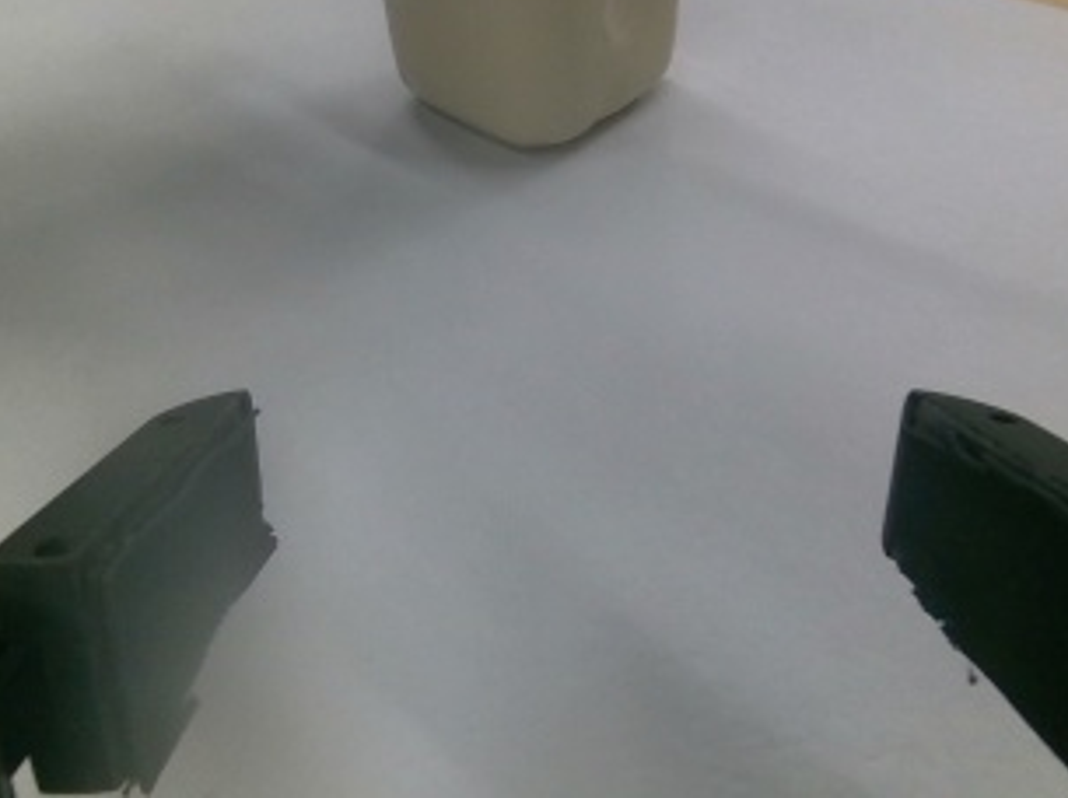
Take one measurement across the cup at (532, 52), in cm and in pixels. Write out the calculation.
Physical span ≈ 9.4 cm
Edge pixels: (393, 52), (670, 52)
Span in pixels = 670 - 393 = 277 px
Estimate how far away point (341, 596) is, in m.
0.16
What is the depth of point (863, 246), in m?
0.22
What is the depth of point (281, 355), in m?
0.20
